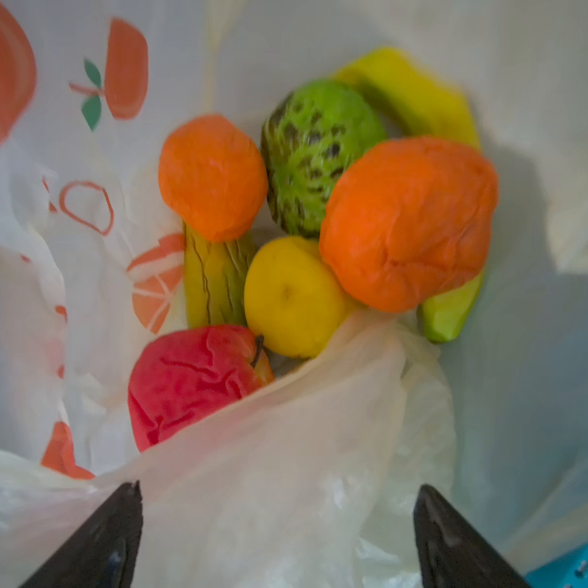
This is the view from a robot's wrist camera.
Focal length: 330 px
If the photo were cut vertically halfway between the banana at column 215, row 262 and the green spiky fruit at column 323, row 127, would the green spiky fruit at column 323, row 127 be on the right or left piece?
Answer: Right
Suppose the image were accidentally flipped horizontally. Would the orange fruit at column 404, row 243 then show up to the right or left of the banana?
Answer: Left
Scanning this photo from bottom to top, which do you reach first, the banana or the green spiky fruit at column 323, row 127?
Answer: The banana
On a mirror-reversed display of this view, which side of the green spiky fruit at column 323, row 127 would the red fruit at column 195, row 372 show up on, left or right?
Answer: Right
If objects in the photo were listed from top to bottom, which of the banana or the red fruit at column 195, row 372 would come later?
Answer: The red fruit
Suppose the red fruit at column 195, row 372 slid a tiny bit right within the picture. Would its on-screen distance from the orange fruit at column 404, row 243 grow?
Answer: No
